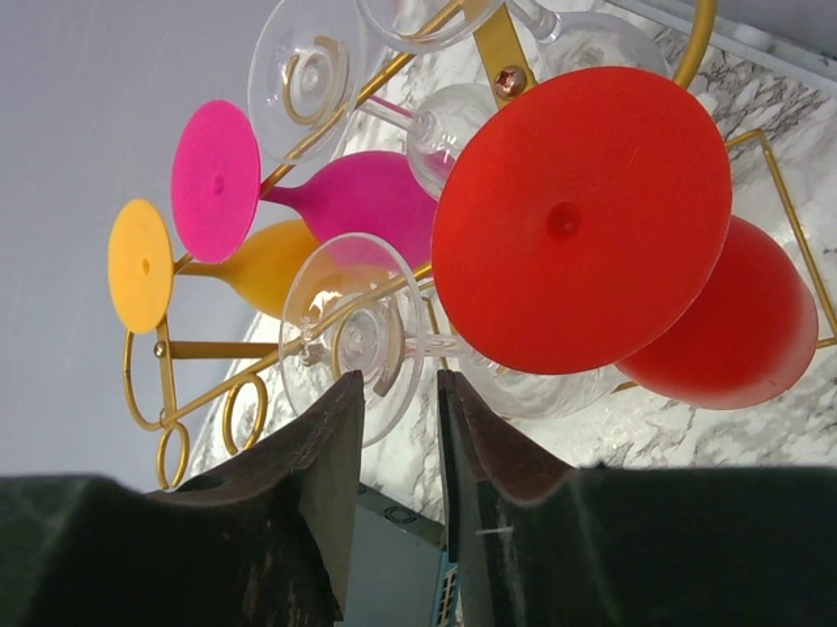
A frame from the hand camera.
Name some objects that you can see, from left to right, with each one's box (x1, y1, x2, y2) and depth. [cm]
- gold metal glass rack: [123, 0, 837, 489], 14.9 cm
- pink wine glass: [171, 101, 437, 268], 23.8 cm
- yellow wine glass: [180, 219, 319, 319], 33.3 cm
- clear wine glass: [247, 0, 367, 165], 20.0 cm
- clear wine glass: [280, 234, 615, 447], 16.9 cm
- clear wine glass: [361, 84, 497, 199], 25.8 cm

